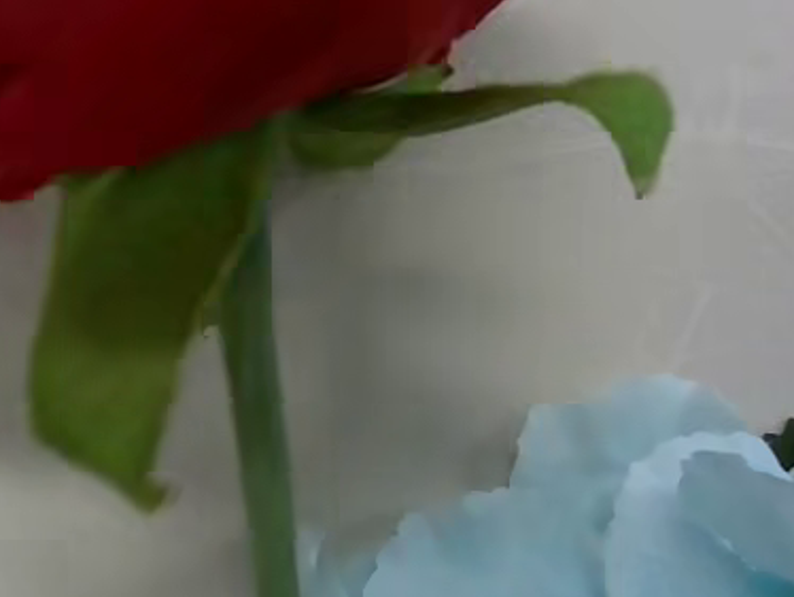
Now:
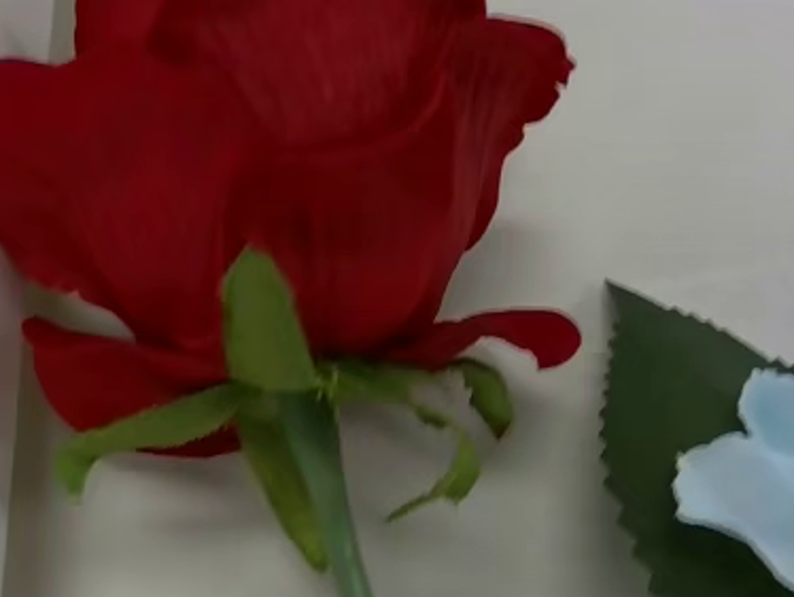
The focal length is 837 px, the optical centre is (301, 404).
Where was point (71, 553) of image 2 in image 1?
out of view
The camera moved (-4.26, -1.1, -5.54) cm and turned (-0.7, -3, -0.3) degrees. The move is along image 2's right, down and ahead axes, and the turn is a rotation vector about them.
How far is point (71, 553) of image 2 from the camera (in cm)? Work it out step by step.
Same point in image 1: out of view, so can't triangulate
Depth by eye ~ 16.2 cm
